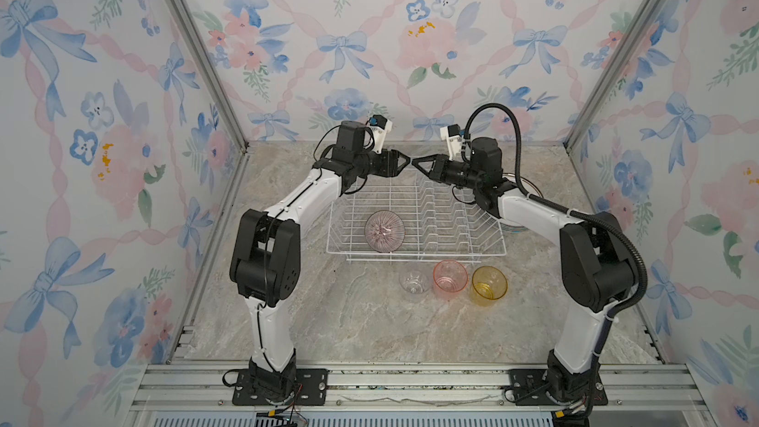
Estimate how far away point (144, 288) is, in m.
0.762
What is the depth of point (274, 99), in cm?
112.5
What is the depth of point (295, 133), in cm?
123.6
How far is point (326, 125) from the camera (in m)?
1.204
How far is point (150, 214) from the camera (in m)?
0.783
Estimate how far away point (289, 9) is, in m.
0.905
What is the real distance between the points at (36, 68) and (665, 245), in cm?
128.7
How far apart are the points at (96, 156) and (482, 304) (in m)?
0.885
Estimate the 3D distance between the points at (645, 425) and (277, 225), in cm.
85.9
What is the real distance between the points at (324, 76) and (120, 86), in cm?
52.1
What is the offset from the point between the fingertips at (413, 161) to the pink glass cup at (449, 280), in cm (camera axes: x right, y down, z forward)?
9.7, 31.3, 1.4
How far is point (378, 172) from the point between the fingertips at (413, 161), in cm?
10.6
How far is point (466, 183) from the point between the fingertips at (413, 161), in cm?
15.6
